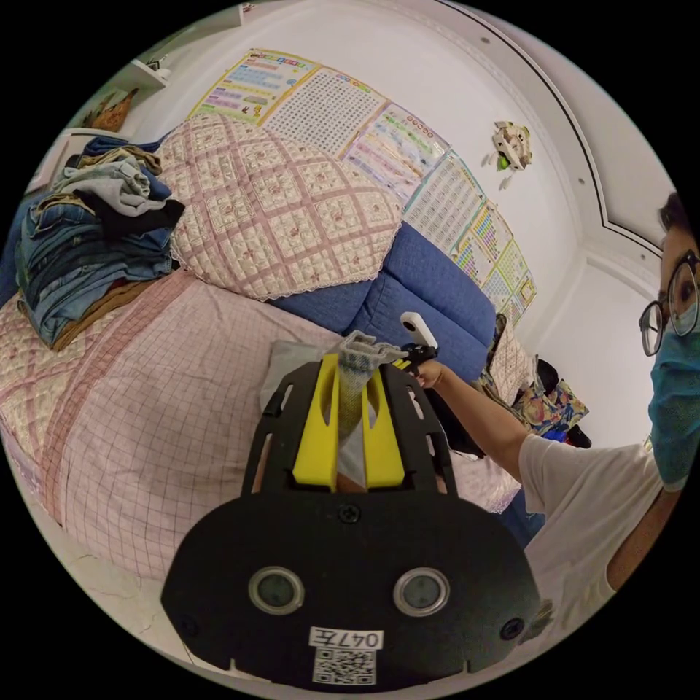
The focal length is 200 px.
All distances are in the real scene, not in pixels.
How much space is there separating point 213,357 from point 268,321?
0.351m

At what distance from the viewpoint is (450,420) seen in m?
0.955

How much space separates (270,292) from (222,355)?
0.457 m

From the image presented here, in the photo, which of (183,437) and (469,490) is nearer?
(183,437)

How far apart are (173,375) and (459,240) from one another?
7.835 feet

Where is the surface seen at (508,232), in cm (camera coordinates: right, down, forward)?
(186.0, -149.9, 176.6)

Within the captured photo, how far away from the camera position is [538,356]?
273.3 cm

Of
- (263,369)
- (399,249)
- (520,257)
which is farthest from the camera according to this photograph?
(520,257)

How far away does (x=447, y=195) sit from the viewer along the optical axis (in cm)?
144.5

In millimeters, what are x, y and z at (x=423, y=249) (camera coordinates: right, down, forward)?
(465, -725, 1223)

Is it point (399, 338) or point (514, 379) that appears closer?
point (399, 338)

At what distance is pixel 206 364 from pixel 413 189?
1.950m

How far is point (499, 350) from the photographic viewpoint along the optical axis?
1910 mm

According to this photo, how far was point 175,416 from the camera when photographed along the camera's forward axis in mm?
332

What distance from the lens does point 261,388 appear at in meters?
0.559

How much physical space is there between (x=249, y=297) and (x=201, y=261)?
0.958 feet

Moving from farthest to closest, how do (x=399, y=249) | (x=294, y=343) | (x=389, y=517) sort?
1. (x=399, y=249)
2. (x=294, y=343)
3. (x=389, y=517)

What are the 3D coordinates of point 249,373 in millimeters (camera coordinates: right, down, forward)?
(-317, 50, 573)

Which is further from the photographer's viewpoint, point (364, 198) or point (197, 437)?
point (364, 198)

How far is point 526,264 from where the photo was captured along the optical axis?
82.11 inches

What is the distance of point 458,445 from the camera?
877 millimetres

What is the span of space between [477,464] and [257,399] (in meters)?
1.088

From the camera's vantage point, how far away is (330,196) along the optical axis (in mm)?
828
